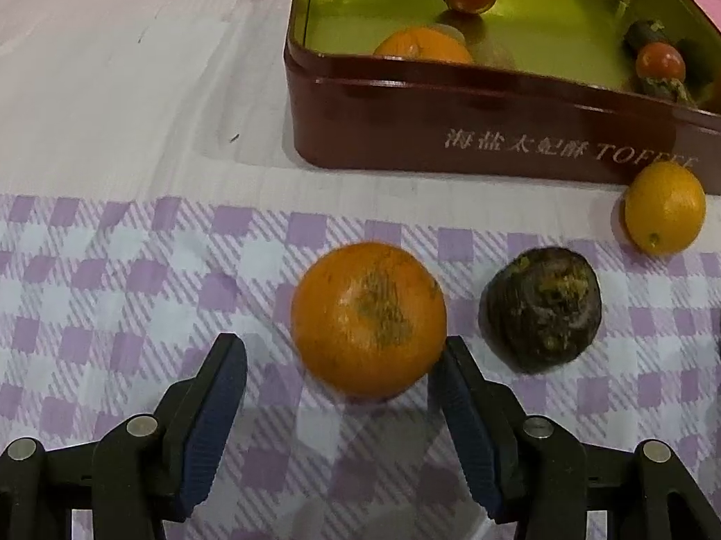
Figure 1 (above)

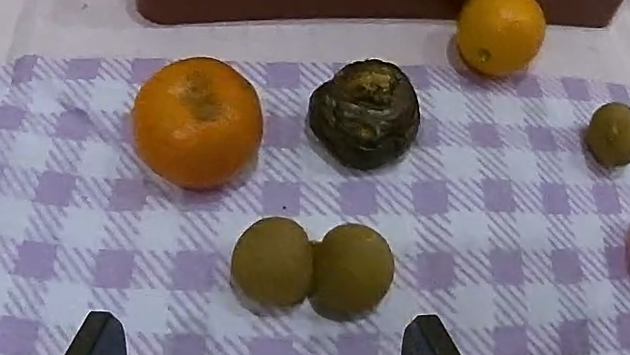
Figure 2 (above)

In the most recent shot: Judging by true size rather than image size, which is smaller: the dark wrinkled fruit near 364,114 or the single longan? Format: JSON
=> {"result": "single longan"}
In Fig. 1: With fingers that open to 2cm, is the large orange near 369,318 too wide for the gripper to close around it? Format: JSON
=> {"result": true}
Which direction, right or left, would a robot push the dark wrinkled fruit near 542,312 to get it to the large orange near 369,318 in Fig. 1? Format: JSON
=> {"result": "left"}
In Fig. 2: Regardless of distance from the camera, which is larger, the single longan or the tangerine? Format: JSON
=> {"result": "tangerine"}
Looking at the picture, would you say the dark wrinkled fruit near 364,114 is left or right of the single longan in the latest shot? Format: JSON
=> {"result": "left"}
